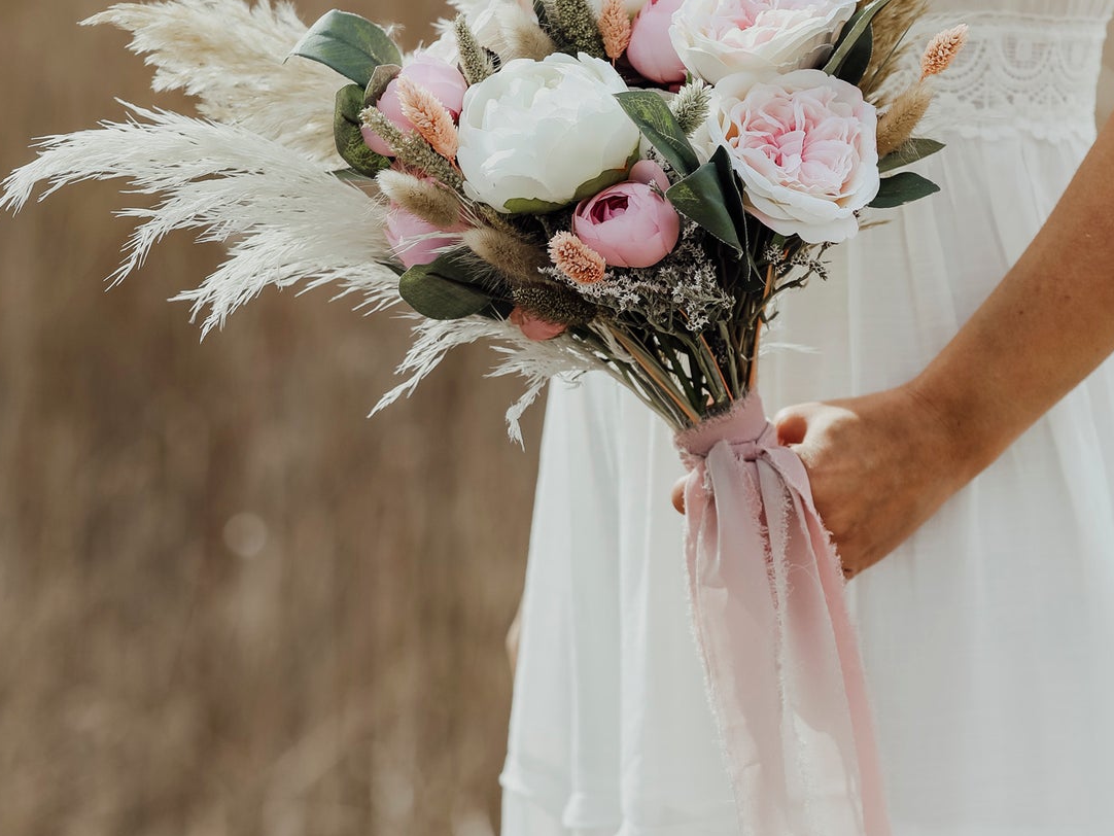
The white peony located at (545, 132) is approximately 0.3ft in width.
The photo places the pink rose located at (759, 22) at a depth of 5.1ft.
